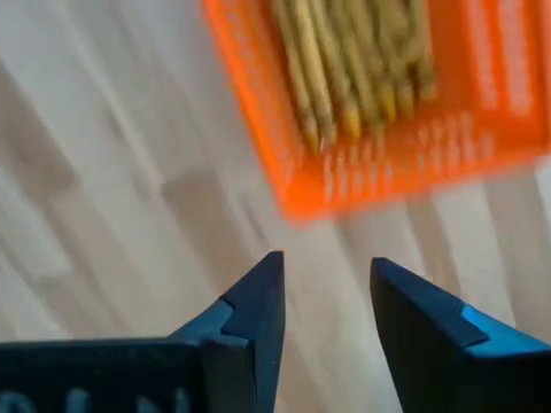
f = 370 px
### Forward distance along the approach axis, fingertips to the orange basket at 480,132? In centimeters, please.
7.0

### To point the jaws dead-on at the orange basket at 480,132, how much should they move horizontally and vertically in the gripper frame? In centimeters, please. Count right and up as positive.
(+6.9, +2.9)

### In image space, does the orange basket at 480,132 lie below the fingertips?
no

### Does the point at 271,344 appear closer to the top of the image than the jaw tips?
no

